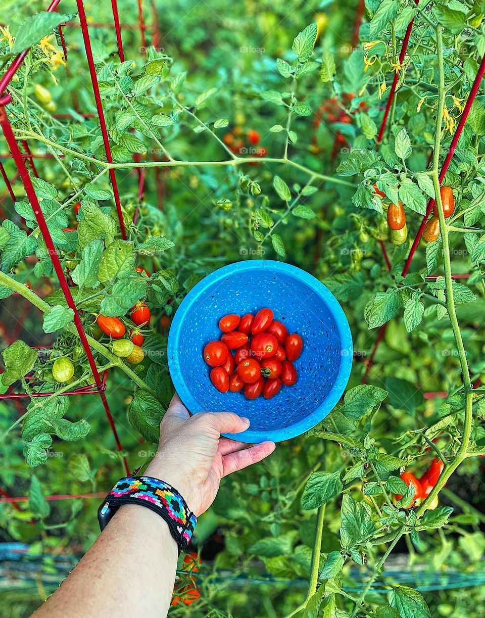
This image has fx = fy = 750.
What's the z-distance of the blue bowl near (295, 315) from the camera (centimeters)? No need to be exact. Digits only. 67
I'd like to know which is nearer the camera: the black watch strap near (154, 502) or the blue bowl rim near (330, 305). black watch strap
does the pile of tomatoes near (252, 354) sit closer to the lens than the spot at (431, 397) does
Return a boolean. true
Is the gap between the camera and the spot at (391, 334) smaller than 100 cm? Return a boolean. true
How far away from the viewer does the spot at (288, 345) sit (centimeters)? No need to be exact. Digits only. 67
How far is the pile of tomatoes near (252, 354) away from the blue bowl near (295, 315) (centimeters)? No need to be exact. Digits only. 5
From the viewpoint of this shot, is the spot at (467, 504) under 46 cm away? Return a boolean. false
